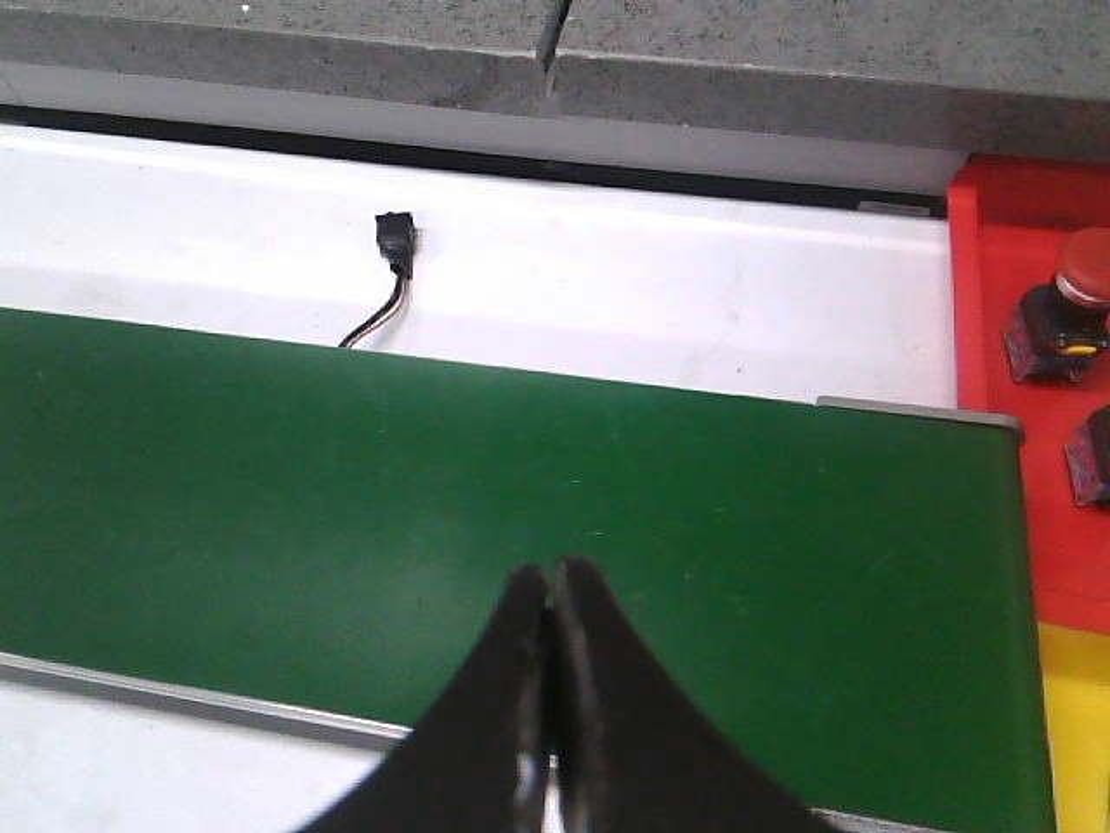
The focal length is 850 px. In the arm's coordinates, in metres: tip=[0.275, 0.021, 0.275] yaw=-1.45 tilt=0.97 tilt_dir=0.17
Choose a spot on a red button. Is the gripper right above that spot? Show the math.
Red button: at (1084, 255)
Spot straight below the gripper: below the picture
Gap right in the picture ≈ 0.208 m
Gap up in the picture ≈ 0.210 m
Picture right, in the arm's axes = (cos(yaw), sin(yaw)) = (cos(-1.45), sin(-1.45)) = (0.121, -0.993)
Picture up, in the arm's axes = (-sin(yaw), cos(yaw)) = (0.993, 0.121)
Move = gap right × picture right + gap up × picture up = 0.208 × (0.121, -0.993) + 0.210 × (0.993, 0.121) = (0.234, -0.181) m
Target = tip + move = (0.275, 0.021) + (0.234, -0.181) = (0.509, -0.160) m
Length of the move = √(0.234² + (-0.181)²) = 0.296 m
Lined up (within 0.02 m)? 0.296 ≥ 0.02, so no
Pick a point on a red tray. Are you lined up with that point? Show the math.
Red tray: at (1012, 207)
Spot straight below the gripper: below the picture
Gap right in the picture ≈ 0.224 m
Gap up in the picture ≈ 0.298 m
Picture right, in the arm's axes = (cos(yaw), sin(yaw)) = (cos(-1.45), sin(-1.45)) = (0.121, -0.993)
Picture up, in the arm's axes = (-sin(yaw), cos(yaw)) = (0.993, 0.121)
Move = gap right × picture right + gap up × picture up = 0.224 × (0.121, -0.993) + 0.298 × (0.993, 0.121) = (0.323, -0.186) m
Target = tip + move = (0.275, 0.021) + (0.323, -0.186) = (0.598, -0.165) m
Length of the move = √(0.323² + (-0.186)²) = 0.373 m
Lined up (within 0.02 m)? 0.373 ≥ 0.02, so no
